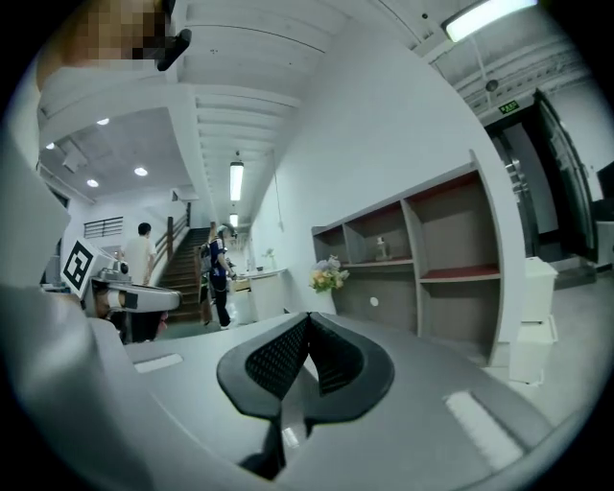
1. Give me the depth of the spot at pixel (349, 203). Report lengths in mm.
813 millimetres
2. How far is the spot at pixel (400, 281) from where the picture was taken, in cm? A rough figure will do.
57 centimetres
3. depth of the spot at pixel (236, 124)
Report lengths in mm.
1415 millimetres
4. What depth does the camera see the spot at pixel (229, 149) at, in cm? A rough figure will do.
180 centimetres
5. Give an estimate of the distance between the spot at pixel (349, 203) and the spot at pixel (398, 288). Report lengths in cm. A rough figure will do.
52 centimetres
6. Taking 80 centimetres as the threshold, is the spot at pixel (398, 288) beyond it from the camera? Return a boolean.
false
